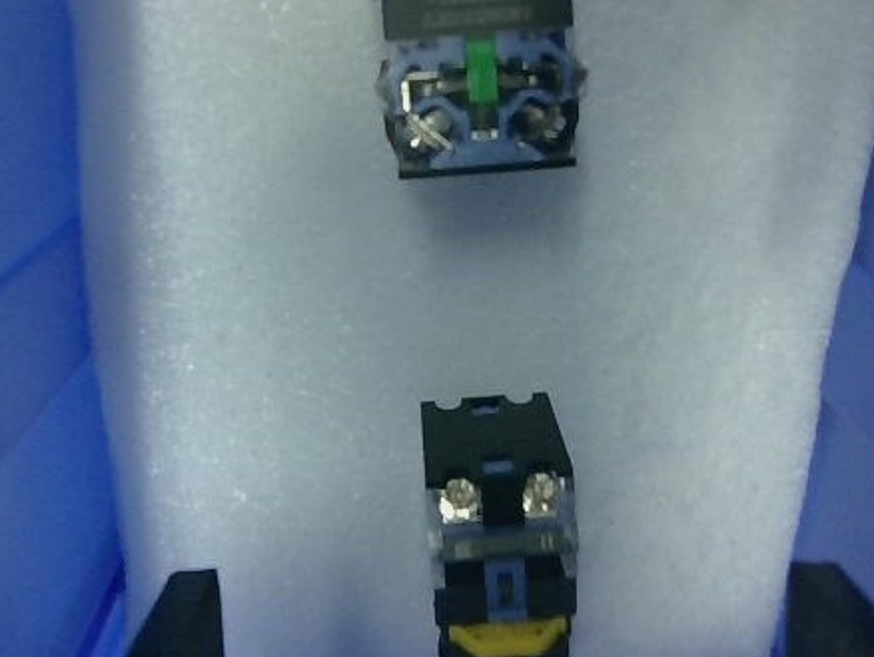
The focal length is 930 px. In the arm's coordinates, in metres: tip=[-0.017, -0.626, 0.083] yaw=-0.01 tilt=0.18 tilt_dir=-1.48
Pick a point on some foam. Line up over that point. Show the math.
Foam: at (288, 294)
Where the gripper would land: (489, 545)
Error right in the image: about -0.040 m
Error up in the image: about 0.037 m
Image right, in the arm's axes = (cos(yaw), sin(yaw)) = (cos(-0.01), sin(-0.01)) = (1.000, -0.010)
Image up, in the arm's axes = (-sin(yaw), cos(yaw)) = (0.010, 1.000)
Move = error right * image right + error up * image up = -0.040 * (1.000, -0.010) + 0.037 * (0.010, 1.000) = (-0.040, 0.037) m
Target = tip + move = (-0.017, -0.626) + (-0.040, 0.037) = (-0.057, -0.589) m
Distance to move = sqrt((-0.040)^2 + 0.037^2) = 0.054 m
Lined up already (within 0.02 m)? 0.054 >= 0.02, so no
